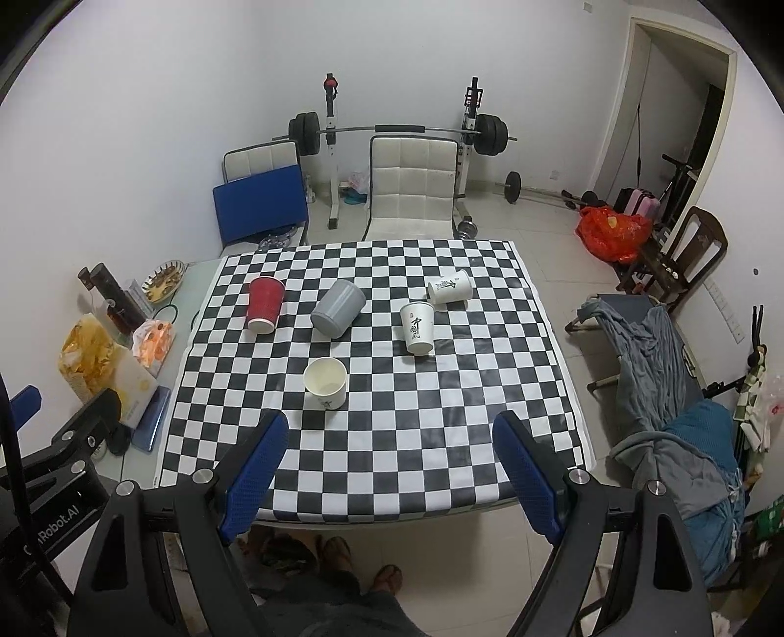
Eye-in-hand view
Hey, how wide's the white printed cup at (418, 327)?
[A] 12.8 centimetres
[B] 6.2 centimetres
[B] 6.2 centimetres
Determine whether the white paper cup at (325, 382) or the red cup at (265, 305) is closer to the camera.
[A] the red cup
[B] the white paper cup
[B] the white paper cup
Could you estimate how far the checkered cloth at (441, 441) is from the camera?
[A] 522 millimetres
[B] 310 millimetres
[A] 522 millimetres
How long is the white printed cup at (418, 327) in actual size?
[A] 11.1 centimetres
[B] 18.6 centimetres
[A] 11.1 centimetres
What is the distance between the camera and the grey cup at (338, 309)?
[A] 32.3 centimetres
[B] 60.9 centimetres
[B] 60.9 centimetres
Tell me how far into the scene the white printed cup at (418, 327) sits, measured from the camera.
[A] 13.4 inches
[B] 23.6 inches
[B] 23.6 inches
